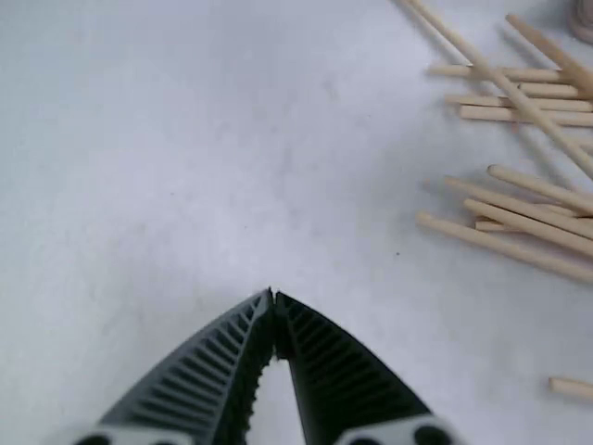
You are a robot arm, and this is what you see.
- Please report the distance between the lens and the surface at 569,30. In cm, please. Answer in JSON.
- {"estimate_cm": 18.1}
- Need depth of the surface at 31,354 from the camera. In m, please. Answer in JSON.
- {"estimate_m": 0.195}
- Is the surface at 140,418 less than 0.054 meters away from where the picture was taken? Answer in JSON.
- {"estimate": false}
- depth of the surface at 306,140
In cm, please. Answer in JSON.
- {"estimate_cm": 19.4}
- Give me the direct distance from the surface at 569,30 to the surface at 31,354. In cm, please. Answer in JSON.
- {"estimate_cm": 28.0}
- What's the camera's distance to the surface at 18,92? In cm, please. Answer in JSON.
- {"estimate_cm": 24.7}
